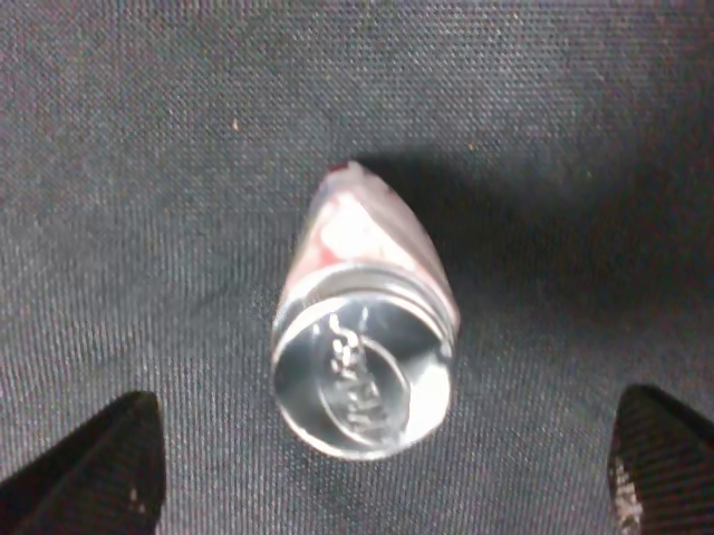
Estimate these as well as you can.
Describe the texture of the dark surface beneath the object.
Woven, fabric-like
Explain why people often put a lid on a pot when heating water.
A lid traps heat and steam, so the water boils faster.
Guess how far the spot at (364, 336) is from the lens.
The camera is 11.4 cm from the spot at (364, 336).
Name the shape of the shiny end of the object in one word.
Round
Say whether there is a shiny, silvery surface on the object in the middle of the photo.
Yes, there is.
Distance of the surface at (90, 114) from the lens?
I'd estimate 18.4 cm.
